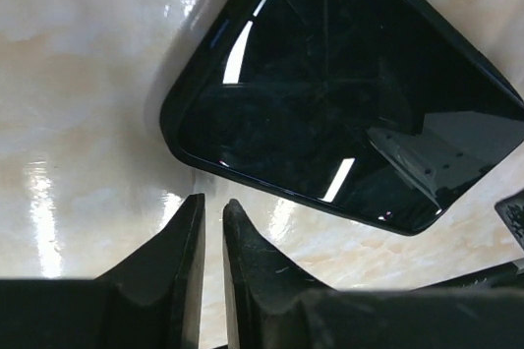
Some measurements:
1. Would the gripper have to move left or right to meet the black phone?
Right.
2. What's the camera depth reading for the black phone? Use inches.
5.3 inches.
